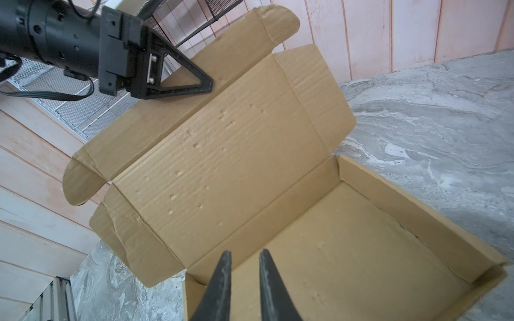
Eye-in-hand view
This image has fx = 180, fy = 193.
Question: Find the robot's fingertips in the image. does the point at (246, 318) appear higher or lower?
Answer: lower

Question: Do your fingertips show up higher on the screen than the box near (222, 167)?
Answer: no

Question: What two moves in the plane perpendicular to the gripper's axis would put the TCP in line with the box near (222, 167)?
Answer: left 3 centimeters, down 4 centimeters

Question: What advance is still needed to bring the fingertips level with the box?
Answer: about 15 centimeters

